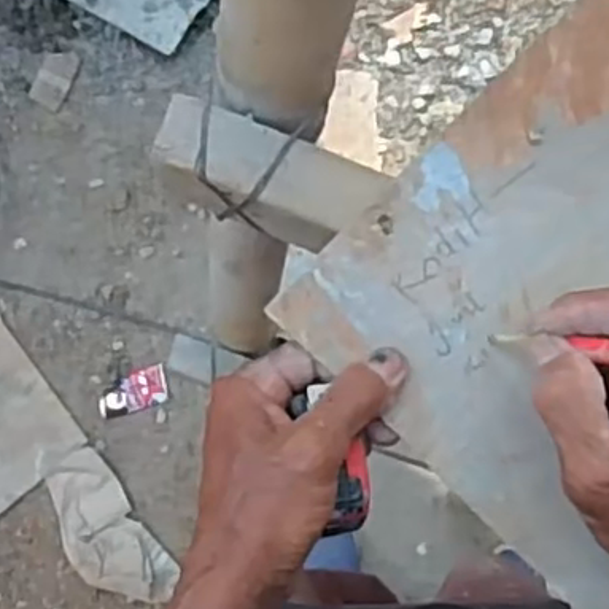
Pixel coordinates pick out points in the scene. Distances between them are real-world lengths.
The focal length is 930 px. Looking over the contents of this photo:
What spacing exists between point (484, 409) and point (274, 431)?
10.7 cm

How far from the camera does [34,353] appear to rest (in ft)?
4.813

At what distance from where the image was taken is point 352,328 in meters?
0.464

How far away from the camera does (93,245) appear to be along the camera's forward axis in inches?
59.12

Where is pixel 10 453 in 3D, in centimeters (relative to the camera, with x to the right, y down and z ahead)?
(-46.3, 23.6, 143.8)

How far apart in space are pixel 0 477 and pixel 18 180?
477mm

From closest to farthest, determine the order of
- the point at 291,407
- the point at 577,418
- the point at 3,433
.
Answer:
1. the point at 577,418
2. the point at 291,407
3. the point at 3,433

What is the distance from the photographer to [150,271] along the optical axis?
149.0 centimetres

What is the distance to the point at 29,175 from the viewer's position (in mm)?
1519

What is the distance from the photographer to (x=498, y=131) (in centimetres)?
47.3

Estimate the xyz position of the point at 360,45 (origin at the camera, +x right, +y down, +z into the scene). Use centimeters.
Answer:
(8.9, -41.7, 157.5)

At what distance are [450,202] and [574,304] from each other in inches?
3.60

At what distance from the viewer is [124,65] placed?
1534 millimetres

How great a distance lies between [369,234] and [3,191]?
1.178 m

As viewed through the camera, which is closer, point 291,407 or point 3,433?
point 291,407

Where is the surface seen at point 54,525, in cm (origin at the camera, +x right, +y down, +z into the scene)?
(-39.2, 34.7, 142.6)

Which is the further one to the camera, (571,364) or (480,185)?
(480,185)

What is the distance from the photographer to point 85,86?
1.543 meters

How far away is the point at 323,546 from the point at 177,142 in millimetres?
1020

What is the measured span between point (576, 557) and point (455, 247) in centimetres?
16.3

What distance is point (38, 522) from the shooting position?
1.429 metres

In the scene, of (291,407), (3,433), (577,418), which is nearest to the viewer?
(577,418)
